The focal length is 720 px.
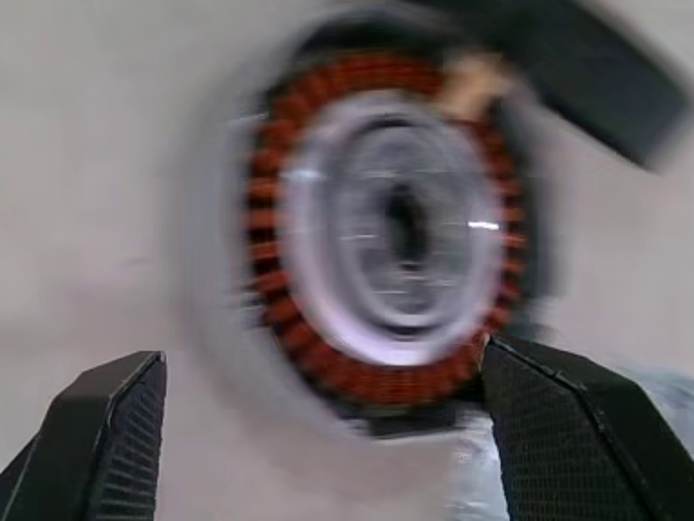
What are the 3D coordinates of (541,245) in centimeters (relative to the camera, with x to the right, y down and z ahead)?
(5.0, -0.4, 19.2)

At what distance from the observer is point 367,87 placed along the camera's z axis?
16.1cm

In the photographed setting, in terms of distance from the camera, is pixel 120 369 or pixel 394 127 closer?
pixel 120 369

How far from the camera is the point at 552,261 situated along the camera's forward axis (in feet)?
0.70

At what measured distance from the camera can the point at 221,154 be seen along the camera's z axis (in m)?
0.15

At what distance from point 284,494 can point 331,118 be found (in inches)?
3.24

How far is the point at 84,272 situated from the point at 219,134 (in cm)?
4.2

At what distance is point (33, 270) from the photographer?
12.8 cm

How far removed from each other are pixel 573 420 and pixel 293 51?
109 mm

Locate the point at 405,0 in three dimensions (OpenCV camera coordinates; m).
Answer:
(0.013, -0.058, 0.167)

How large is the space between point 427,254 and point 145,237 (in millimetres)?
66

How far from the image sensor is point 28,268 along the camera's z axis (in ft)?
0.42

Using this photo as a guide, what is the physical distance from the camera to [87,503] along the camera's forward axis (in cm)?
6.3

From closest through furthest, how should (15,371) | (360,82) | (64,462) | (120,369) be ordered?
(64,462)
(120,369)
(15,371)
(360,82)

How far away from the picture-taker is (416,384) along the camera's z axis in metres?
0.16

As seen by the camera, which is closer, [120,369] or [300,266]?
[120,369]

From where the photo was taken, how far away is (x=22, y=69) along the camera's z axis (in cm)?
13.4
